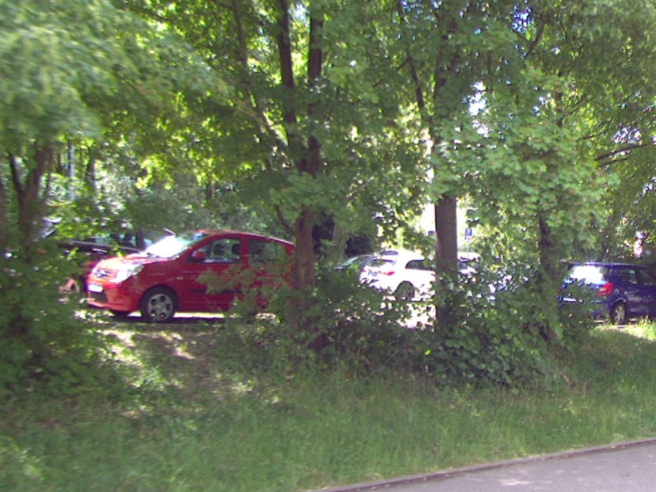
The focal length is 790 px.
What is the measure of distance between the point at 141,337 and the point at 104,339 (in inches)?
49.8

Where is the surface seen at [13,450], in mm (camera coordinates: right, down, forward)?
(-2335, 1486, 6129)

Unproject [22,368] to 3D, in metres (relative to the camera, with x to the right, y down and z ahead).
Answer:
(-2.88, 1.14, 7.85)

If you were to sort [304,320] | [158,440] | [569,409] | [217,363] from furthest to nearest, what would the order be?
[304,320] → [217,363] → [569,409] → [158,440]

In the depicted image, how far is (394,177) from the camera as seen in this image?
813 cm

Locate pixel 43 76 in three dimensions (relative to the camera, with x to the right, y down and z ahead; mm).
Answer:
(-1354, -776, 4075)

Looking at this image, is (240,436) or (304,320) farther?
(304,320)

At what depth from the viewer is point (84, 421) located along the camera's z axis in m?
7.38

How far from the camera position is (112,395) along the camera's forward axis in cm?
815

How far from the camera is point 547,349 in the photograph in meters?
11.3

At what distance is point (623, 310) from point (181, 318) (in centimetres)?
1056

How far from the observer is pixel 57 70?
143 inches

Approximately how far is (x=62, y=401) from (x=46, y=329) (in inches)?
38.0

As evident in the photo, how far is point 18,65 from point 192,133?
863 centimetres

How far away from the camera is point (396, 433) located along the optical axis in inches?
272

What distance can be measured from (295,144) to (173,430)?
411 cm

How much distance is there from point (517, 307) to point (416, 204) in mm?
3645

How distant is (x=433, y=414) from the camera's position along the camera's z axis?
817 cm

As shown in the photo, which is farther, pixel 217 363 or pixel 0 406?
pixel 217 363

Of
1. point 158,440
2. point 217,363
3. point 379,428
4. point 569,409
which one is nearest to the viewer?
point 158,440

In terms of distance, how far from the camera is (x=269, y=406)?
335 inches

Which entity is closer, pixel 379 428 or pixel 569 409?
pixel 379 428

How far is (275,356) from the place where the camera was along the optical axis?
10.00m
